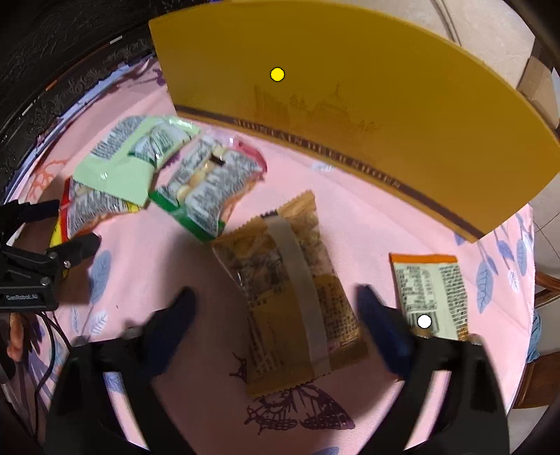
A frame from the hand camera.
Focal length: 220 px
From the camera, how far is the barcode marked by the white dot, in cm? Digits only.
9.2
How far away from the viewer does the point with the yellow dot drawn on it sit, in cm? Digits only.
11.0
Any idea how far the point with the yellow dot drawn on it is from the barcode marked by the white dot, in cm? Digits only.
17.1
